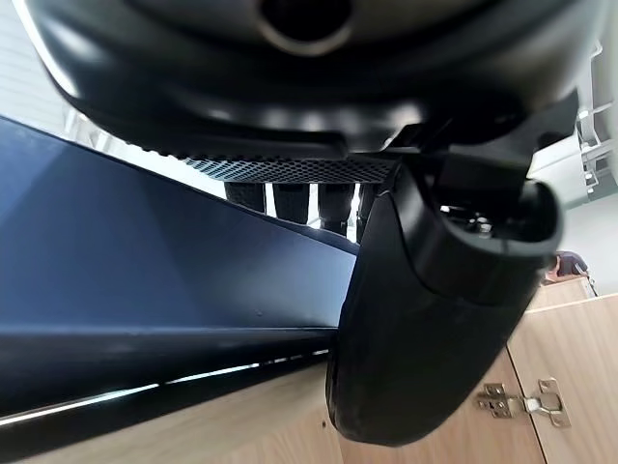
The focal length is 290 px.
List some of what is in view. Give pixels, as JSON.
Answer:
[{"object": "folder", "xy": [145, 260]}]

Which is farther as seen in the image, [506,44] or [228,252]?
[228,252]

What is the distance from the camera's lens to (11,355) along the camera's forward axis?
0.136 ft

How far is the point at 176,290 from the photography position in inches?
2.56

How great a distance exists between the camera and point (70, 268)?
52 millimetres

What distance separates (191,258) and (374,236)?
45 millimetres

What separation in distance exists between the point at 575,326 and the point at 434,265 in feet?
1.311

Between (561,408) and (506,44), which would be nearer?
(506,44)

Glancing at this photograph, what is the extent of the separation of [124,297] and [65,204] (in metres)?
0.025

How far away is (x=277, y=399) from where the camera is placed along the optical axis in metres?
0.092

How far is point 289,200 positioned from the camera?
0.408 ft

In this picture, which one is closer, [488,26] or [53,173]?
[488,26]

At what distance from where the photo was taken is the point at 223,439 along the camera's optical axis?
0.301 feet

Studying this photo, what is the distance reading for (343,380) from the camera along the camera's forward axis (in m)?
0.081

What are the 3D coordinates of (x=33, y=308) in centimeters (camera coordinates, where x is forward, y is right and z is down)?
(4.3, -4.4, 1.0)

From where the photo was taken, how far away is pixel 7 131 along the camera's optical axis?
0.193 feet

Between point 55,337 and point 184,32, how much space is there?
0.163 ft

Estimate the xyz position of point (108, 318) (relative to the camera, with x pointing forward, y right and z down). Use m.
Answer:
(0.051, -0.038, 0.013)
